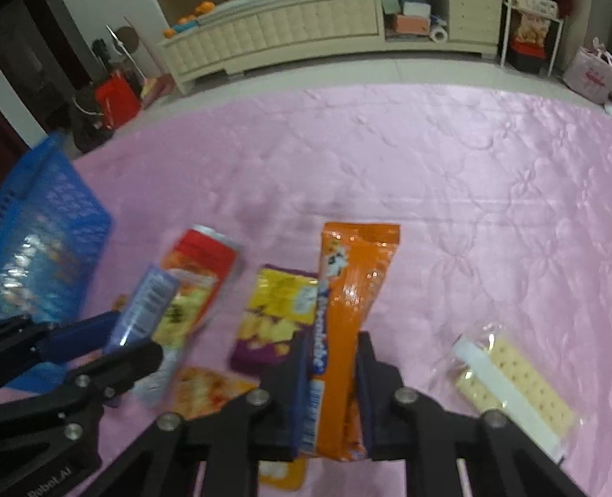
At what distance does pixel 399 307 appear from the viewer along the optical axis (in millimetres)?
177

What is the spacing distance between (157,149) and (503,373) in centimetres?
44.1

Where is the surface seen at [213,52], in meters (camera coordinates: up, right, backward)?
(0.994, -0.485, -1.211)

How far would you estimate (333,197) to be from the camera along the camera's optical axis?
0.234 meters

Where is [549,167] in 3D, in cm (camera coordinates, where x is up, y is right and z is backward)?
(8.1, 22.5, -19.9)

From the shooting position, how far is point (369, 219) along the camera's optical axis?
216 millimetres

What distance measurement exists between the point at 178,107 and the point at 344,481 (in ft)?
5.525

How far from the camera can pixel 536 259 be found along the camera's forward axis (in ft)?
0.544

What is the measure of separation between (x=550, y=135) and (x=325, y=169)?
0.816ft

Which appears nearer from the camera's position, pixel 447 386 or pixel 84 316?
pixel 447 386

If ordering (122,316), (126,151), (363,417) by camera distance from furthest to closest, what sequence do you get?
(126,151), (122,316), (363,417)

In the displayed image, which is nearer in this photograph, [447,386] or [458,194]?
[447,386]

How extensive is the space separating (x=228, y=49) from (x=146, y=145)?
1195 mm

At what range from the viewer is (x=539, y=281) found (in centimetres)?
15.8

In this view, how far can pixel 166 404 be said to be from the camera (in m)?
0.176

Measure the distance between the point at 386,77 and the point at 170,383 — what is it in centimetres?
127.3

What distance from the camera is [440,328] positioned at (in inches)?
6.43

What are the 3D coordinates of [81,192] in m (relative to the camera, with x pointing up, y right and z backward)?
(0.060, -0.233, -0.237)

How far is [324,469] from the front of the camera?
0.444 ft

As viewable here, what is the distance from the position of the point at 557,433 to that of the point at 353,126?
1.010ft

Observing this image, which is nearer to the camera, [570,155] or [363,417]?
[363,417]

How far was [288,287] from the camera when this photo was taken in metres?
0.194

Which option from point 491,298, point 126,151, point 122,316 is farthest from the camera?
point 126,151
